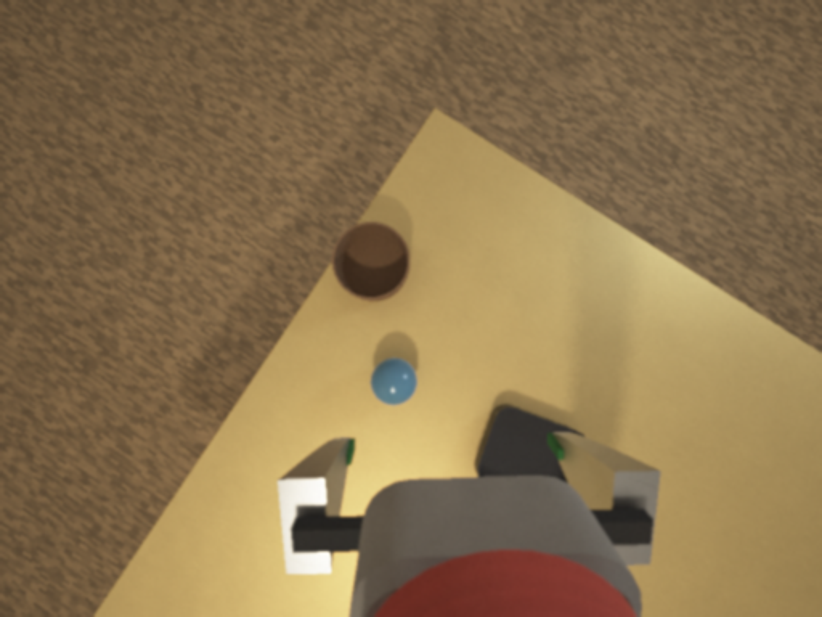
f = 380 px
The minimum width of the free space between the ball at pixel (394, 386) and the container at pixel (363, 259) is 3.3 inches.
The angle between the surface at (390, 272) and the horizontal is 0 deg.
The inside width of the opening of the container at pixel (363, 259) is 4.0 inches.
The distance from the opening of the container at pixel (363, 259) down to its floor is 2.2 inches.
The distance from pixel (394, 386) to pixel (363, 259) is 7.8 inches.
